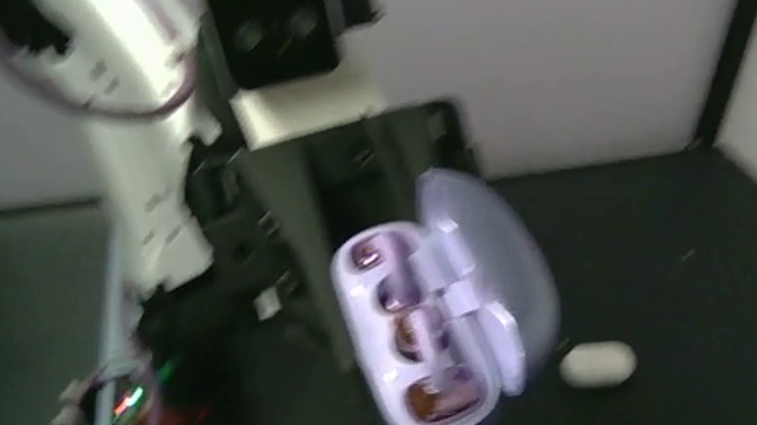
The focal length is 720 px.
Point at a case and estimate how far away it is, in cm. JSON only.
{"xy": [443, 280], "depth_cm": 17.7}
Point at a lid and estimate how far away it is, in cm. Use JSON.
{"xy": [488, 245], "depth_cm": 16.7}
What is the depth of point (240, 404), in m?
0.640
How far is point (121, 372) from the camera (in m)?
0.658
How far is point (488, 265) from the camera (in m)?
0.165
